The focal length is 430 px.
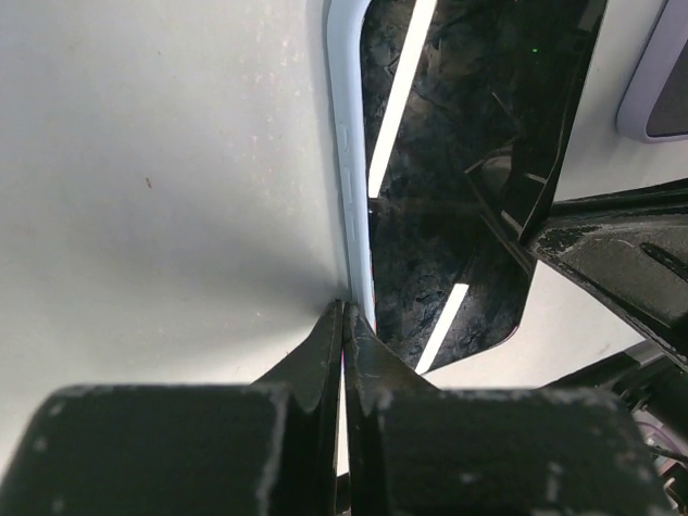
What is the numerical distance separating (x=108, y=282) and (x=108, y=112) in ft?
0.138

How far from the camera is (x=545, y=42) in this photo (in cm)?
12.5

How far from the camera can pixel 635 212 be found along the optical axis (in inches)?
5.56

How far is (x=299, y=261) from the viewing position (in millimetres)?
132

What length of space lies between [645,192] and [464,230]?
69mm

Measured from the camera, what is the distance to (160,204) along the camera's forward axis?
10.1 cm

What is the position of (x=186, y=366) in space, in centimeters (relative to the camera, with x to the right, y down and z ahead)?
(-4.9, 3.4, 13.3)

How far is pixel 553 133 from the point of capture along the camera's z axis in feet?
0.473

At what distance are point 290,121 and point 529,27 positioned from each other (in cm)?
7.4

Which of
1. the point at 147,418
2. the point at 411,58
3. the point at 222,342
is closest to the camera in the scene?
the point at 147,418

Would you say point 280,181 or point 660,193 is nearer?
point 280,181

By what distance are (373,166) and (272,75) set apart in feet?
0.122

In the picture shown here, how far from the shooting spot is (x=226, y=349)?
0.137 metres

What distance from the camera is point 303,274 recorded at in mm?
135

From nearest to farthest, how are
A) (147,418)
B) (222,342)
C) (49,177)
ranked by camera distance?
(147,418), (49,177), (222,342)

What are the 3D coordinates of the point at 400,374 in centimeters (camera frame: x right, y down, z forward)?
(1.1, 2.3, 8.5)

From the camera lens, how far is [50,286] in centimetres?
9.9

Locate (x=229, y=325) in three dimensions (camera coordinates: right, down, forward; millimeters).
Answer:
(-36, 21, 132)

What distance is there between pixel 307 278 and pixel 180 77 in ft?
0.228

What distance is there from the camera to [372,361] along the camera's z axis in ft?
0.301

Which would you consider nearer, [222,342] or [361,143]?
[361,143]

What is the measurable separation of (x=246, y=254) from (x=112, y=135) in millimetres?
46

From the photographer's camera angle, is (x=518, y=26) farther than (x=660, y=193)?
No
